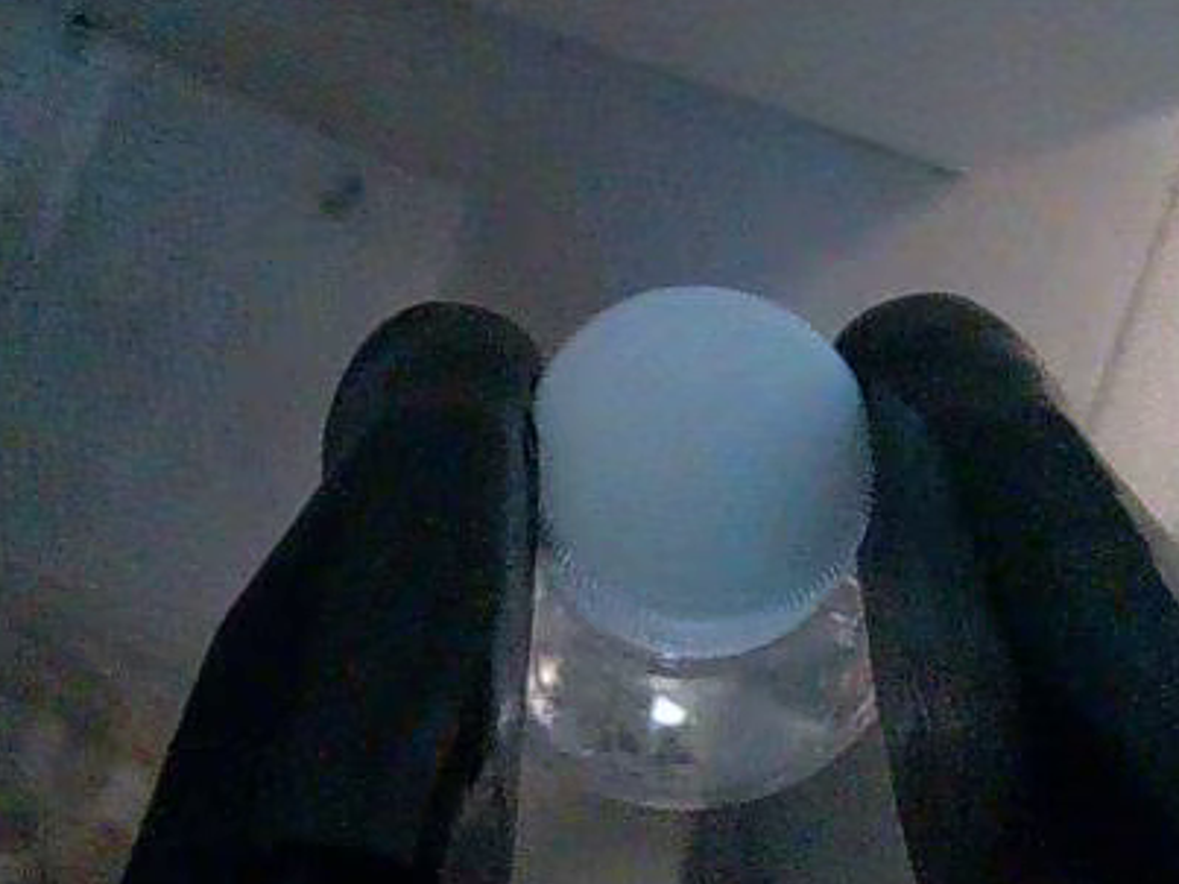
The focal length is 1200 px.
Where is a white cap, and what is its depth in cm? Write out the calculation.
Position in the image: (700, 422)
Edges: (693, 286), (717, 654)
Size in the image = √((717 − 693)² + (654 − 286)²) = 369 px
Real size ≈ 2.9 cm
Distance = focal length × real size / size in the image = 1200 × 2.9 / 369 = 9.4 cm
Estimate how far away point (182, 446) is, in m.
0.638
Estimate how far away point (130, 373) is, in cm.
64.0
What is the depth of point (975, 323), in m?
0.093
